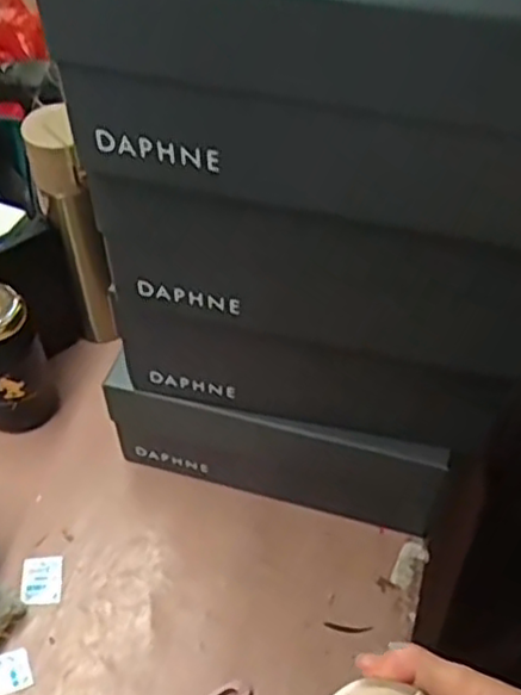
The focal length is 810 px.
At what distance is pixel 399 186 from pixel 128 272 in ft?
0.678

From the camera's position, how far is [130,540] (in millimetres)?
722

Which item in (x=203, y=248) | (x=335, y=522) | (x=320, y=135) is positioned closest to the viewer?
(x=320, y=135)

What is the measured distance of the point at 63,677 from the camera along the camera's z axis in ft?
2.072

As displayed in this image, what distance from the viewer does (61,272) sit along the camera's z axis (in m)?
0.825

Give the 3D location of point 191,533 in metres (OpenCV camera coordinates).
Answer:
(-0.064, 0.173, 0.731)

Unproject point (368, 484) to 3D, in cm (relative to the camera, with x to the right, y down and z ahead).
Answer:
(9.3, 11.9, 69.1)

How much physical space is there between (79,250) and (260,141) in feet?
1.296

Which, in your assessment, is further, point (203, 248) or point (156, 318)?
point (156, 318)

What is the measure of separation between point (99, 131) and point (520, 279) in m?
0.246

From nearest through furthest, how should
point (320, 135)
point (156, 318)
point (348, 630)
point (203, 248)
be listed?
point (320, 135) < point (203, 248) < point (156, 318) < point (348, 630)

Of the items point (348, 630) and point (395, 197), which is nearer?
point (395, 197)

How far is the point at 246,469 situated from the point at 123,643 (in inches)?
7.44

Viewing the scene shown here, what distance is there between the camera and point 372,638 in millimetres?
662

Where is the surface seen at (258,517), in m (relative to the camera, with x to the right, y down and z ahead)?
(-0.002, 0.159, 0.737)

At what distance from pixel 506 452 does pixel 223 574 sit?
1.392ft

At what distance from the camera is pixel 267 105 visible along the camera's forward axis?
429 mm

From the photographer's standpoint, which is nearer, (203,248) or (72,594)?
(203,248)

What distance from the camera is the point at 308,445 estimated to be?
67.1cm

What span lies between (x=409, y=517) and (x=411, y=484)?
0.192 feet

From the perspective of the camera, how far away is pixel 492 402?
57.2cm

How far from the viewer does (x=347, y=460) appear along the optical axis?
26.32 inches

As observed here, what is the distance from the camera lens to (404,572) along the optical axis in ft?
2.290
